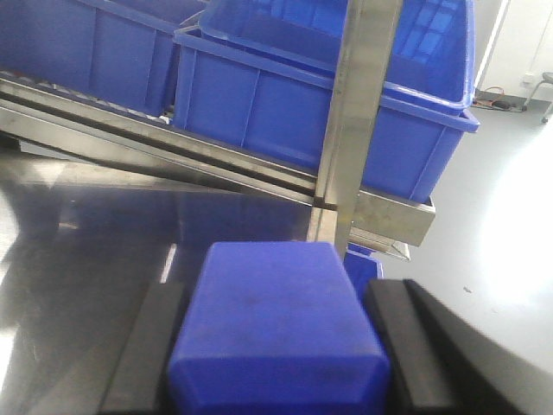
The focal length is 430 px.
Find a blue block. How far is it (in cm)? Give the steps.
Location: (277, 337)
Endpoints: (182, 328), (372, 328)
Span in pixels = 372 - 182 = 190 px
Real span: about 3.8 cm
Distance = focal length * real span / span in pixels = 430 * 3.8 / 190 = 8.6 cm
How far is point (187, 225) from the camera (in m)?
0.550
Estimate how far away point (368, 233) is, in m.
0.713
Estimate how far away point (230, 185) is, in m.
0.660
